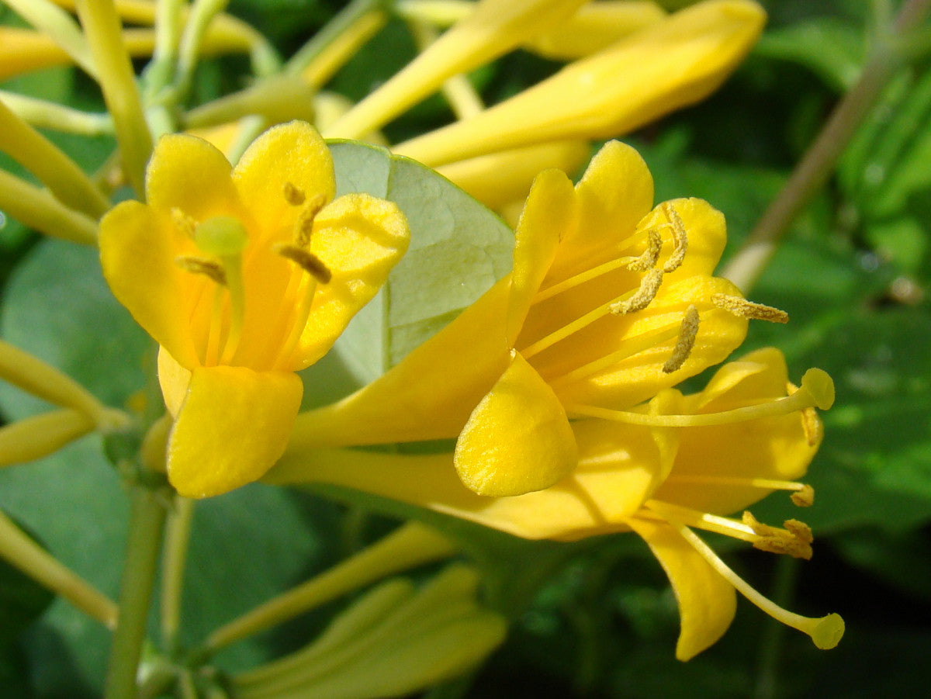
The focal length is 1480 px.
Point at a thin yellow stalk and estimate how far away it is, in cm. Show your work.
Pixel: (340, 580)
Opposite edges: (204, 647), (441, 535)
Apparent size = sqrt((441 - 204)^2 + (647 - 535)^2) = 262 px
Physical size: about 1.9 cm
Distance = focal length * physical size / apparent size = 1480 * 1.9 / 262 = 10.7 cm
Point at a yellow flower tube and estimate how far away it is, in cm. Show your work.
Pixel: (642, 483)
Opposite edges: (265, 479), (805, 488)
Apparent size = sqrt((805 - 265)^2 + (488 - 479)^2) = 540 px
Physical size: about 3.0 cm
Distance = focal length * physical size / apparent size = 1480 * 3.0 / 540 = 8.2 cm
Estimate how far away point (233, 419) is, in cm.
7.1
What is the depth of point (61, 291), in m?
0.13
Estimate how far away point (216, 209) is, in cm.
7.4
